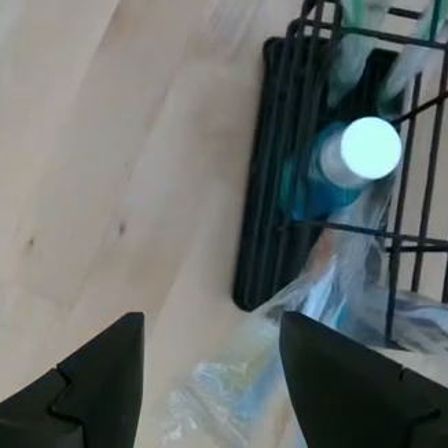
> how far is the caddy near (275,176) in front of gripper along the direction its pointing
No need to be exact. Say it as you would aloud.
fourteen centimetres
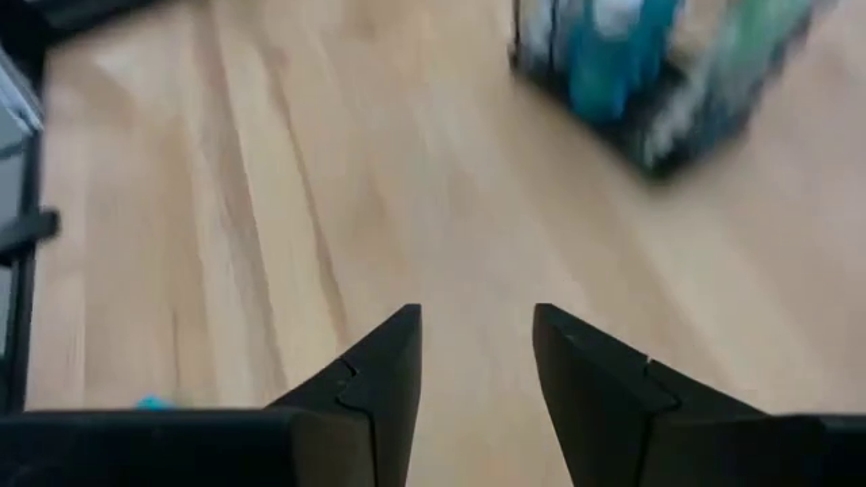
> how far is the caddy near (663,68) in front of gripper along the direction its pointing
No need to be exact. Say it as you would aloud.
twenty-two centimetres
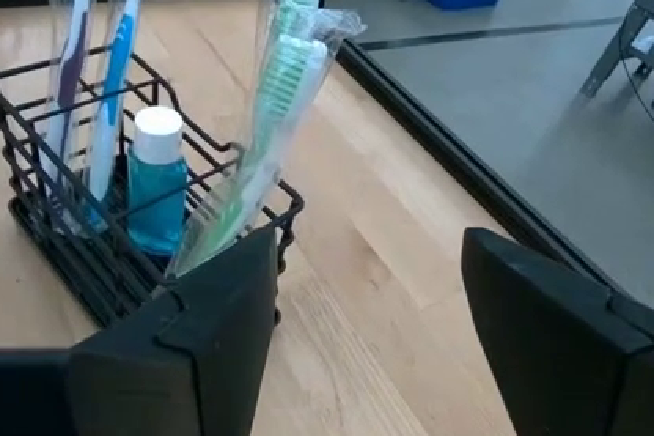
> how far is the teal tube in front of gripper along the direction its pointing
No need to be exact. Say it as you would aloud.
fourteen centimetres
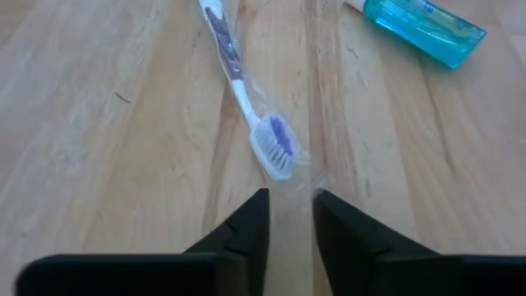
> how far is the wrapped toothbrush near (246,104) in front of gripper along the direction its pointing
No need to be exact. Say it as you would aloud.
five centimetres
